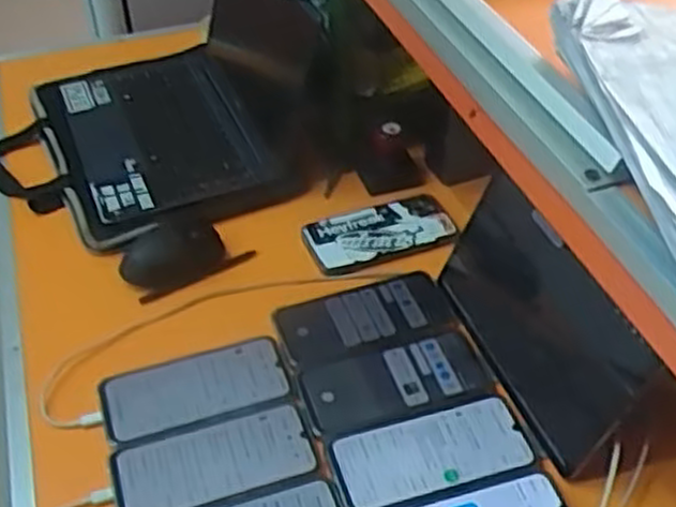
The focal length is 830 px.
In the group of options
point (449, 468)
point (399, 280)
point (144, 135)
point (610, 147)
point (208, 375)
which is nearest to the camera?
point (610, 147)

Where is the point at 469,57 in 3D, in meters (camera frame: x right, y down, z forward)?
(0.094, -0.139, 0.597)

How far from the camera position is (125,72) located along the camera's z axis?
120.8 centimetres

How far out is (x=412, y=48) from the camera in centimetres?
66.5

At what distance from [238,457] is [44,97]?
0.660m

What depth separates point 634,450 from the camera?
0.695 meters

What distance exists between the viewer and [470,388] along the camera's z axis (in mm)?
755

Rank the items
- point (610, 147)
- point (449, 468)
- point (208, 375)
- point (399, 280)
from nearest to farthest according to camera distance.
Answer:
point (610, 147) → point (449, 468) → point (208, 375) → point (399, 280)

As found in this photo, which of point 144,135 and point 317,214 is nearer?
point 317,214

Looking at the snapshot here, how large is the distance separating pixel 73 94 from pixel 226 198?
1.164 feet

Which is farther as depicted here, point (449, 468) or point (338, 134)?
point (338, 134)

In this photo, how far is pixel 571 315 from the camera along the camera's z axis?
1.085 metres

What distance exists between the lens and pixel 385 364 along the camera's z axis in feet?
2.577

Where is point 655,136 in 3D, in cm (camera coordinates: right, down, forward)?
(16.8, -6.2, 44.5)

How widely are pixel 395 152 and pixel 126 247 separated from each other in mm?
350

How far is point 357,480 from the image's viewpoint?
0.691m

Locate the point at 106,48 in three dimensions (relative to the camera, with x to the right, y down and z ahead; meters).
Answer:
(-0.349, -0.309, 1.257)

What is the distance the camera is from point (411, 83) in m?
0.986

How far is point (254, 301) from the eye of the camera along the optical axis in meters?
0.870

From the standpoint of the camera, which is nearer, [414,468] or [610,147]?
[610,147]

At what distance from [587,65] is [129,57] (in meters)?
0.923

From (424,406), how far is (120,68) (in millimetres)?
726

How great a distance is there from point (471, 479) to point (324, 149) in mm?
515
